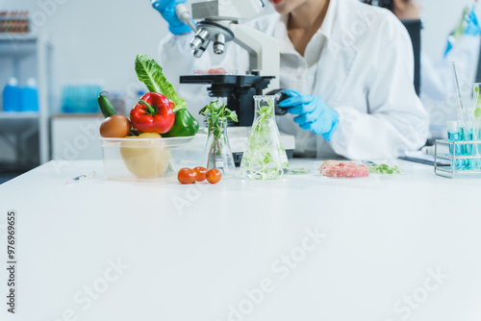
Q1. Find the distance between the red bell pepper located at (153,113) and the camera.
[A] 1.3 m
[B] 0.7 m
[C] 2.3 m
A1. [A] 1.3 m

Q2. Looking at this photo, what's the depth of the clear plastic container?
[A] 0.8 m
[B] 1.9 m
[C] 1.3 m
[D] 0.5 m
A2. [C] 1.3 m

Q3. Which measures more along its longest side: the erlenmeyer flask located at (264,144) or the clear plastic container?
[A] the erlenmeyer flask
[B] the clear plastic container
A3. [B] the clear plastic container

